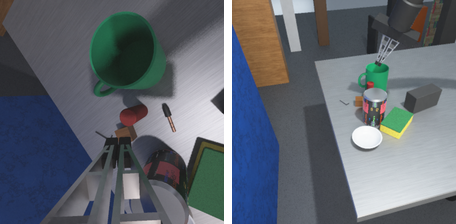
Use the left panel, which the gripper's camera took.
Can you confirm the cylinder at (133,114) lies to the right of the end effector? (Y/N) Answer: Y
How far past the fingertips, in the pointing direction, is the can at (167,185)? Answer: 2.5 cm
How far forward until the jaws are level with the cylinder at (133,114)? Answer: 8.0 cm
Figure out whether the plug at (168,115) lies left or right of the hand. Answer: Right
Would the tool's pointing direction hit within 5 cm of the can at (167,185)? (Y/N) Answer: N
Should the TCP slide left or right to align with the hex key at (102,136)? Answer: Left
